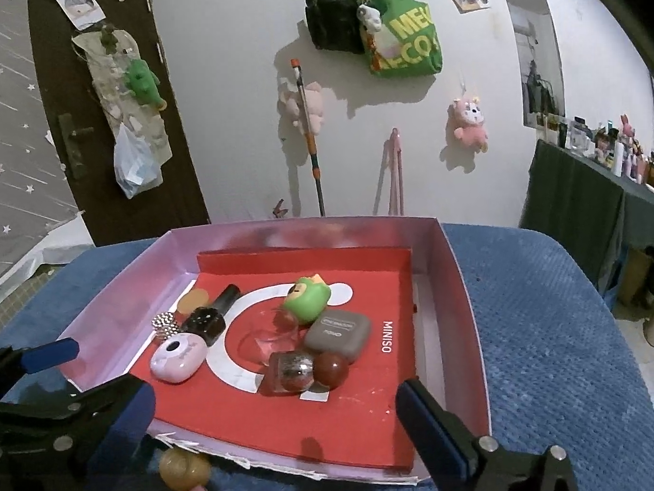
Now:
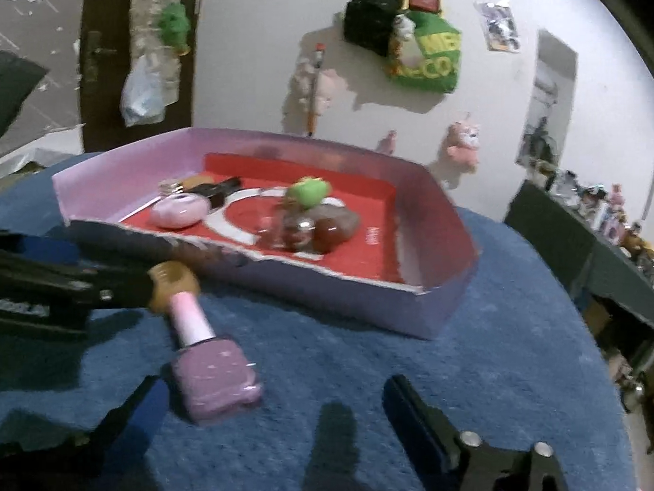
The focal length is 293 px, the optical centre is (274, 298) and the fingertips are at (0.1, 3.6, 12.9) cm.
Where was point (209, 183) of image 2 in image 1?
[203, 307]
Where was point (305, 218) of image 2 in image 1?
[304, 358]
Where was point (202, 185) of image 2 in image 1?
[197, 311]
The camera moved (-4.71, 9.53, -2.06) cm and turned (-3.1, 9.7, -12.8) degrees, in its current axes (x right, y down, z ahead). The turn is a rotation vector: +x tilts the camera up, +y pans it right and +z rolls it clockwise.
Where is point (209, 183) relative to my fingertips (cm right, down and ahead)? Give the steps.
In image 1: (203, 307)
Lens distortion: too large to triangulate
Depth by eye ~ 30.3 cm
Right of the camera ~ -7.3 cm
Down from the camera ~ -12.8 cm
From the fingertips = (right, down, depth) - fingertips = (-7.3, -12.8, 30.3) - (0.1, 3.6, 12.9) = (-7.4, -16.4, 17.4) cm
Between the fingers? no
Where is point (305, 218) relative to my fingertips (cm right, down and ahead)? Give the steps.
In image 1: (304, 358)
Lens distortion: small
Without the rotation = (304, 358) rotated by (3.1, -9.7, 12.8) degrees = (242, 341)
Parallax in y = 341 - 218 = 123 px
Pixels from centre = 341 - 298 = 43 px
Depth = (focal length * move down - pixels from centre * move ahead) / parallax = (293 * 9.53 - 43 * (-2.06)) / 123 = (2792.29 - (-88.58)) / 123 = 2880.87 / 123 = 23.4 cm
Right of the camera = (x - centre x) * depth / focal length = (305 - 274) * 23.4 / 293 = 2.5 cm
Down from the camera = (y - centre y) * depth / focal length = (218 - 298) * 23.4 / 293 = -6.4 cm
From the fingertips = (right, down, depth) - fingertips = (2.5, -6.4, 23.4) - (0.1, 3.6, 12.9) = (2.4, -10.0, 10.5) cm
Between the fingers? no
